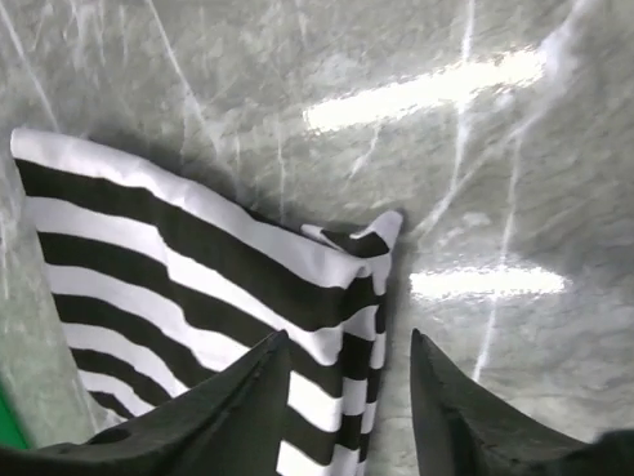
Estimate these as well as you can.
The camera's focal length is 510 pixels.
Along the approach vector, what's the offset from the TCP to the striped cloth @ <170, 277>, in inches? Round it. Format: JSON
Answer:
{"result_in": 3}
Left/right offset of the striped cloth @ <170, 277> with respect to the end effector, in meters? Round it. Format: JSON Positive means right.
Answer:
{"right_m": -0.09}
